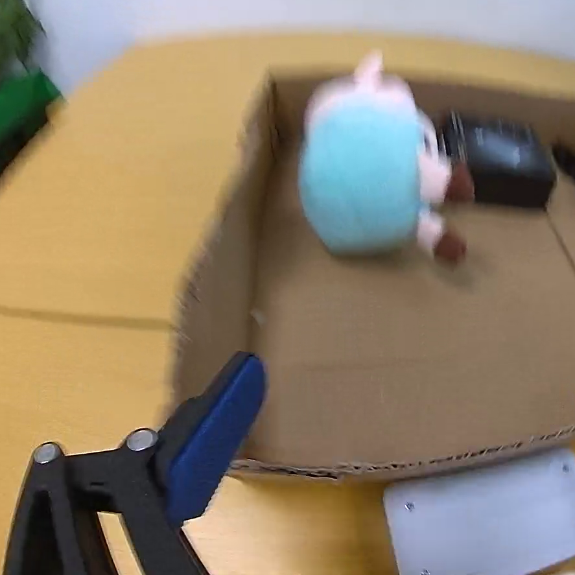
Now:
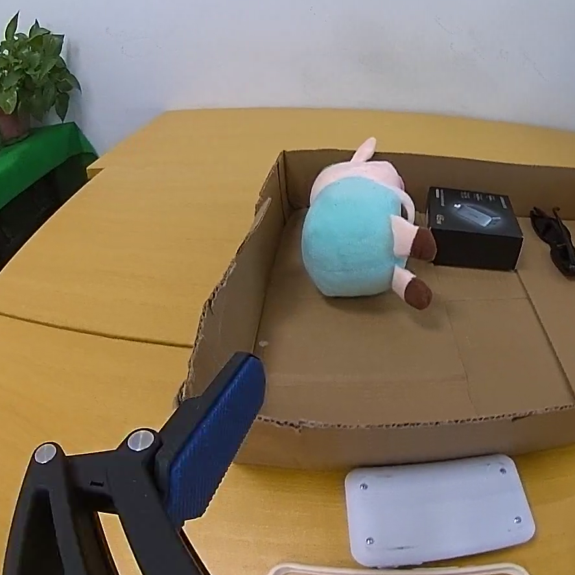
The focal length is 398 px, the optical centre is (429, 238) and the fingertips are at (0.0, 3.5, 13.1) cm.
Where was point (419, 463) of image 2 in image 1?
[469, 470]
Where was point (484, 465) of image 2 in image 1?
[545, 465]
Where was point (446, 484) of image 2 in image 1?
[508, 495]
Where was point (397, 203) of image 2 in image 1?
[421, 136]
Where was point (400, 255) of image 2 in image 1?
[429, 203]
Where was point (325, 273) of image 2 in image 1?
[334, 227]
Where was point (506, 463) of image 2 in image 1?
[569, 459]
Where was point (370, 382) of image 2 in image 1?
[397, 363]
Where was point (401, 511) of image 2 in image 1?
[456, 533]
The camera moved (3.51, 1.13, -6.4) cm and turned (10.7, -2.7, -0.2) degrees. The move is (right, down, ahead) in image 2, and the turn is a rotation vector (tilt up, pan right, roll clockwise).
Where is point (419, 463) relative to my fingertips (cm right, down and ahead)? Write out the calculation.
In image 1: (469, 470)
Lens distortion: significant, but it mostly cancels in the depth
With the camera's turn undone = (469, 470) rotated by (-10.7, 2.7, 0.2) degrees = (494, 585)
Shift in y = 585 − 463 = 122 px
Pixels from centre = 585 − 238 = 347 px
Depth = (focal length × move down − pixels from centre × move ahead) / shift = (398 × 1.13 − 347 × (-6.4)) / 122 = (449.74 − (-2220.8)) / 122 = 2670.54 / 122 = 21.9 cm
Right of the camera ≈ -0.7 cm
Down from the camera ≈ 14.0 cm
Offset = (right, down, depth) − fingertips = (-0.7, 14.0, 21.9) − (0.0, 3.5, 13.1) = (-0.7, 10.5, 8.8) cm
Is that point where the fingertips would close? no
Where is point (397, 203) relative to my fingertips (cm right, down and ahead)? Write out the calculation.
In image 1: (421, 136)
Lens distortion: small
With the camera's turn undone = (421, 136) rotated by (-10.7, 2.7, 0.2) degrees = (440, 212)
Shift in x = 440 − 397 = 43 px
Pixels from centre = 440 − 429 = 11 px
Depth = (focal length × move right − pixels from centre × move ahead) / shift = (398 × 3.51 − 11 × (-6.4)) / 43 = (1396.98 − (-70.4)) / 43 = 1467.38 / 43 = 34.1 cm
Right of the camera = (x − centre x) × depth / focal length = (397 − 429) × 34.1 / 398 = -2.7 cm
Down from the camera = (y − centre y) × depth / focal length = (203 − 238) × 34.1 / 398 = -3.0 cm
Offset = (right, down, depth) − fingertips = (-2.7, -3.0, 34.1) − (0.0, 3.5, 13.1) = (-2.7, -6.5, 21.0) cm
Is that point where the fingertips would close? no
